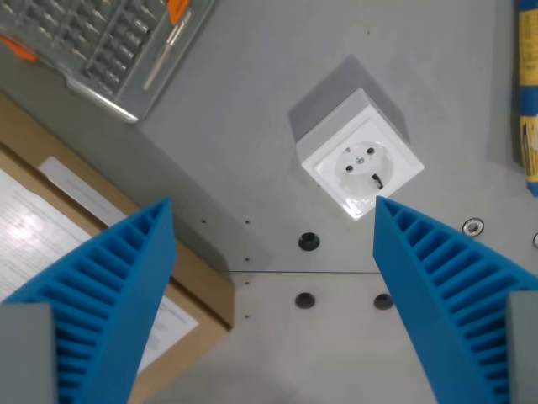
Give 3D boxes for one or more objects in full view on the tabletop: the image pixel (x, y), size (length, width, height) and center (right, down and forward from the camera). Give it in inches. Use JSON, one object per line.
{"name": "white power socket", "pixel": [355, 154], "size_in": [2.5, 2.4, 1.9], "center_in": [2.5, -1.4, 14.5]}

